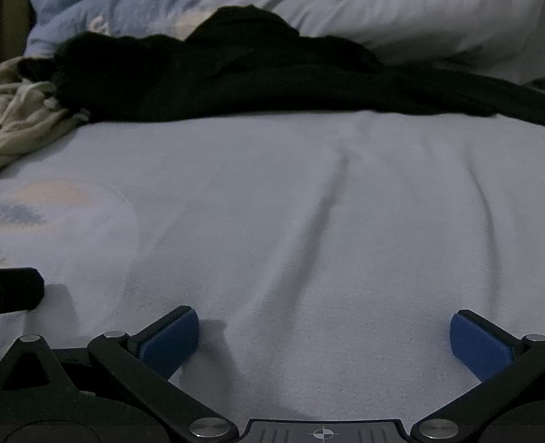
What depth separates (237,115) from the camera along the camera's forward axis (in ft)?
1.201

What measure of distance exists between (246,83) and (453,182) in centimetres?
23.1

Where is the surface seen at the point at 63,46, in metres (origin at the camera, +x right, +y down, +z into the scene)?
(-0.237, -0.190, 0.361)

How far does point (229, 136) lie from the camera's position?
31.8 cm

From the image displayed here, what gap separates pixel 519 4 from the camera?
51.1 centimetres

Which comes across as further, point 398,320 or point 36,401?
point 398,320

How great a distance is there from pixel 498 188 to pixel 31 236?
0.301m

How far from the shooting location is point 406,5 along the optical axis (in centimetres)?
51.4

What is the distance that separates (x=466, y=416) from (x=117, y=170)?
0.264 metres

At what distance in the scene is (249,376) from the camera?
0.127 m

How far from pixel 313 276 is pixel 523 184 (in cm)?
19.4

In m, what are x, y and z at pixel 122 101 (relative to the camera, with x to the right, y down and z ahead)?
(-0.155, -0.120, 0.367)

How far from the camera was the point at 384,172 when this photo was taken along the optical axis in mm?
257

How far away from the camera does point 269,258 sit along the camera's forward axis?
18.1cm

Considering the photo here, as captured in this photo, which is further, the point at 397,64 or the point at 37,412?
the point at 397,64

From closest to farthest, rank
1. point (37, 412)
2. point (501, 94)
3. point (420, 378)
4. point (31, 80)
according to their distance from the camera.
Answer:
point (37, 412), point (420, 378), point (31, 80), point (501, 94)

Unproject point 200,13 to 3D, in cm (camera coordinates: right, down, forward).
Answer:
(-12.6, -33.6, 57.1)

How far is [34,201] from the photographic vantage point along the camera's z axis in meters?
0.230

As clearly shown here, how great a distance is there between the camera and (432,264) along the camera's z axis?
17.3 cm

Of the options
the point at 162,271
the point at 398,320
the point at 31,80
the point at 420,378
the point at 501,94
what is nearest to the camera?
the point at 420,378

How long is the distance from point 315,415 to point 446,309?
7.3 cm

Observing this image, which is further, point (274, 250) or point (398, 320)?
point (274, 250)

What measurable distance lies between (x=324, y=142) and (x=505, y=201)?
0.143 metres
